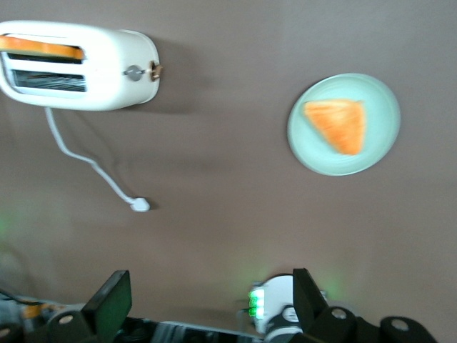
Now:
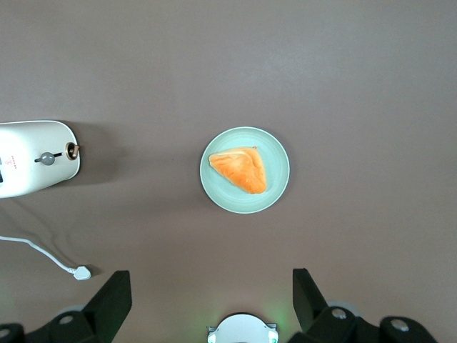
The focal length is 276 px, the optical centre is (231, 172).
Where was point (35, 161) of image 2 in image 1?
[123, 73]
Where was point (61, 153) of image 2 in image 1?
[145, 71]
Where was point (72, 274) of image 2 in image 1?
[129, 204]
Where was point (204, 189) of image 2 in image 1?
[288, 141]
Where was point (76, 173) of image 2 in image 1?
[151, 97]
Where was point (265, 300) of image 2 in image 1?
[321, 267]
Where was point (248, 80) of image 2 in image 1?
[376, 16]
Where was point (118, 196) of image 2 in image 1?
[191, 131]
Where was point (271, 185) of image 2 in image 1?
[366, 148]
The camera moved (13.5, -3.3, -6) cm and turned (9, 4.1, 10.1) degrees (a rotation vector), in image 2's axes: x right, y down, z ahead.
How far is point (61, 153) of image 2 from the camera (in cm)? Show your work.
Same point in image 1: (145, 71)
Lens distortion: small
Without the rotation = (145, 71) rotated by (-9, -4.1, -10.1) degrees = (114, 133)
Parallax in x = 114 - 61 = 53 px
Pixels from centre = 114 - 231 = -117 px
Depth = (focal length × move right - pixels from centre × move ahead) / parallax = (276 × 13.5 - (-117) × (-6)) / 53 = (3726 - 702) / 53 = 3024 / 53 = 57.1 cm
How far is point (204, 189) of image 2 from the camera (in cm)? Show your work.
Same point in image 1: (288, 141)
Lens distortion: small
Without the rotation = (288, 141) rotated by (-9, -4.1, -10.1) degrees = (265, 177)
Parallax in x = 265 - 204 = 61 px
Pixels from centre = 265 - 231 = 34 px
Depth = (focal length × move right - pixels from centre × move ahead) / parallax = (276 × 13.5 - 34 × (-6)) / 61 = (3726 - (-204)) / 61 = 3930 / 61 = 64.4 cm
